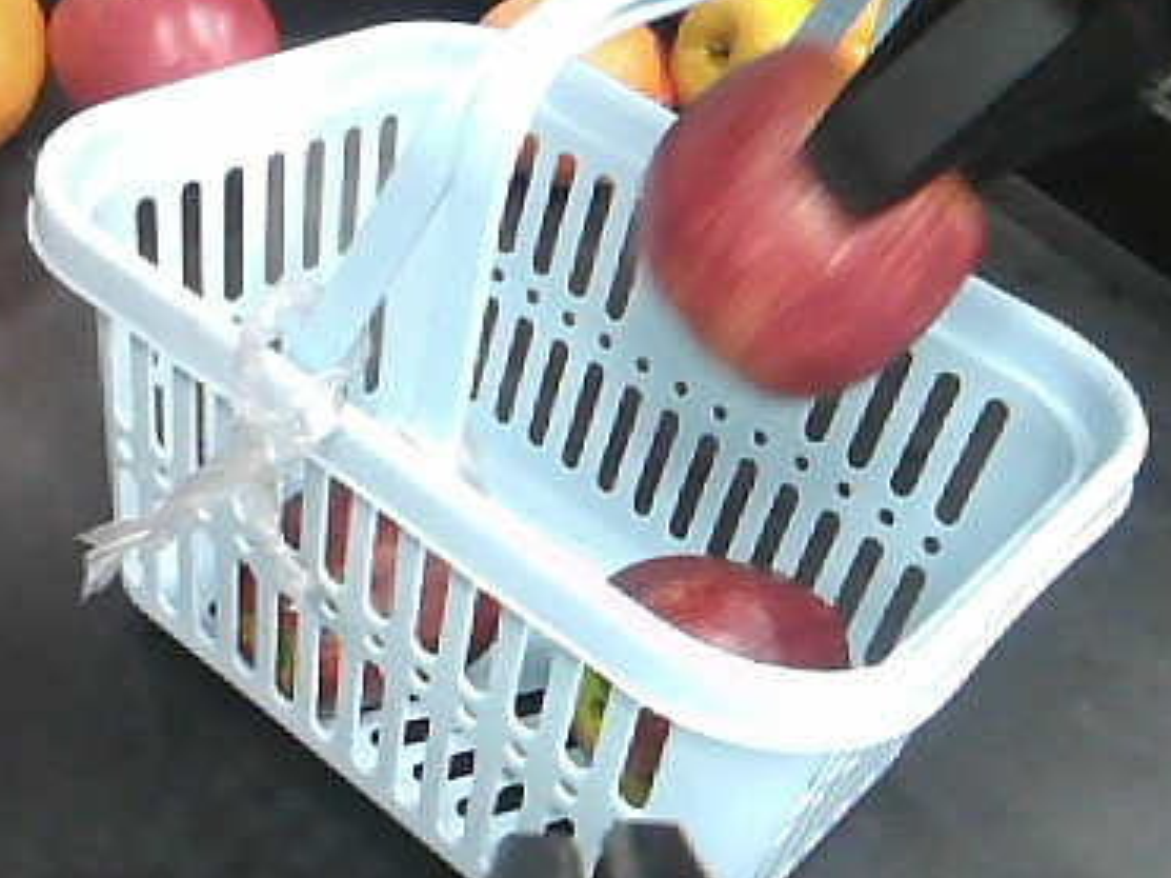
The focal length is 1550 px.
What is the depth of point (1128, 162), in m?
0.821
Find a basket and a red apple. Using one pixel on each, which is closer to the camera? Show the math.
Basket: pixel (399, 592), depth ≈ 38.4 cm
Red apple: pixel (806, 292), depth ≈ 34.5 cm
Comparison: 34.5 < 38.4
Answer: red apple
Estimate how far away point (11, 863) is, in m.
0.420
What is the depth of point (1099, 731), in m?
0.547
